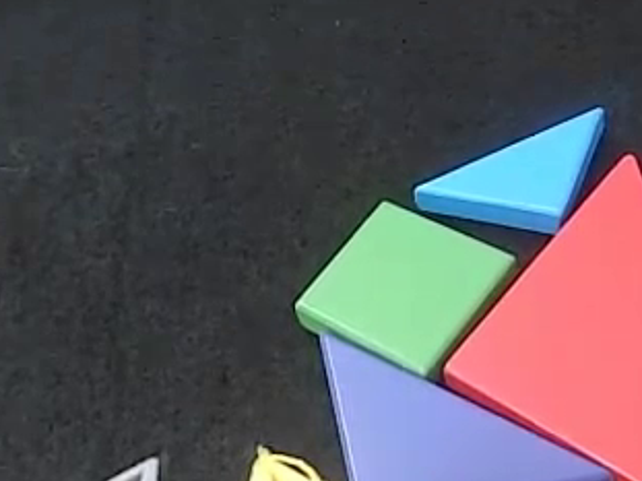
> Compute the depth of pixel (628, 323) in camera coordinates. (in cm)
19.7 centimetres.
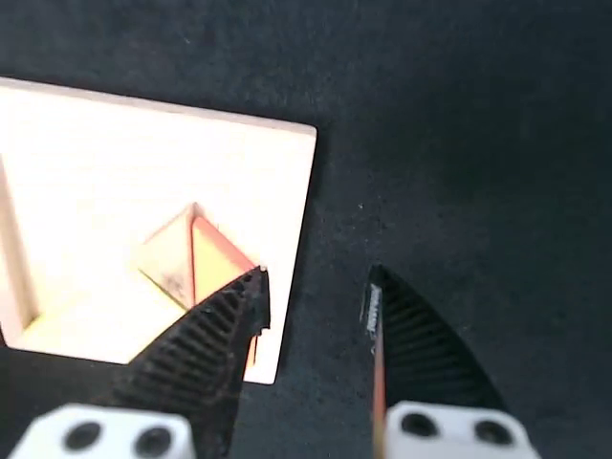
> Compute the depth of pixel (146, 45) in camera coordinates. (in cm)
13.5 centimetres.
